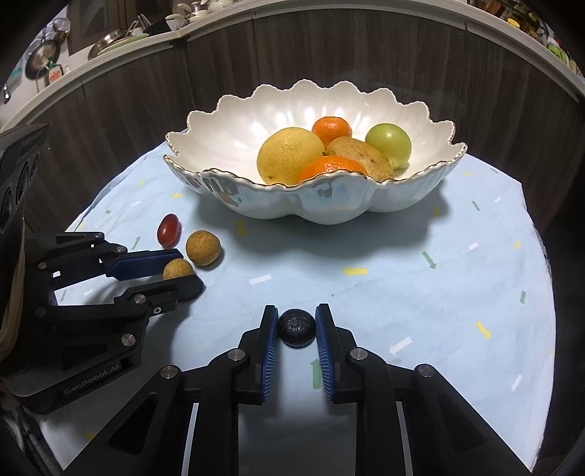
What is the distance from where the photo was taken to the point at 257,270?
15.0 centimetres

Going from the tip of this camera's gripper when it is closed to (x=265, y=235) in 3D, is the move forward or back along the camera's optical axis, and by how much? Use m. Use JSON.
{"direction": "forward", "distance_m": 0.039}

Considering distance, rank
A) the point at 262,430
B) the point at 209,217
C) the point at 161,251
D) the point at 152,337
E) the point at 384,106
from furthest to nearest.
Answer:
the point at 384,106, the point at 209,217, the point at 161,251, the point at 152,337, the point at 262,430

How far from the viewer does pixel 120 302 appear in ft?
0.292

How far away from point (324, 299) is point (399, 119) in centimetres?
24.0

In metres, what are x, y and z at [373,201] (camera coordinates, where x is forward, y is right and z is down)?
(0.122, 0.045, -0.029)

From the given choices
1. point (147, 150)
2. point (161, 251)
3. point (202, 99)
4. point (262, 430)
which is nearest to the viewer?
point (262, 430)

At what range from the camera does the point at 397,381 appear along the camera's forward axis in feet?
0.212

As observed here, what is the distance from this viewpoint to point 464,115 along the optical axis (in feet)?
1.172

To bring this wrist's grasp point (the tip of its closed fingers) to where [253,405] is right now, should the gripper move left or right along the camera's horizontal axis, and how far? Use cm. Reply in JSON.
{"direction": "left", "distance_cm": 2.3}

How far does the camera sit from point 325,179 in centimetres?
9.6

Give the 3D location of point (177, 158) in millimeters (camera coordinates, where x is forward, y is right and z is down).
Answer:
(152, -95, -76)

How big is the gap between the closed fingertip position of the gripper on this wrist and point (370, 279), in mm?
51

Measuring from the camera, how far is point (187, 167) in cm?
16.0

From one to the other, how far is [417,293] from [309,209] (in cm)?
8.7

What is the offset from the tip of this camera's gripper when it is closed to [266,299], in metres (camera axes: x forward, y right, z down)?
(0.007, -0.019, -0.008)

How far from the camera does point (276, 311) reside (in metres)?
0.117

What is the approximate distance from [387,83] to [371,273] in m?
0.548

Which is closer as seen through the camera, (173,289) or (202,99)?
(173,289)

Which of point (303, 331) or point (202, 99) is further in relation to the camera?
point (202, 99)

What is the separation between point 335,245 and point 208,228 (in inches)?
4.07

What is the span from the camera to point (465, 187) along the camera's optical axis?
0.197m

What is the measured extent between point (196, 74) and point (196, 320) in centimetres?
96.9

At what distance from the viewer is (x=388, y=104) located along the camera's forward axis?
0.231 metres

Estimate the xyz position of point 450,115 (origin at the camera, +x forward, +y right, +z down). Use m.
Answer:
(0.380, 0.385, -0.340)

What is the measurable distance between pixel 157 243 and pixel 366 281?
172 mm

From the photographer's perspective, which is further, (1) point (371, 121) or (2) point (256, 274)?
(1) point (371, 121)
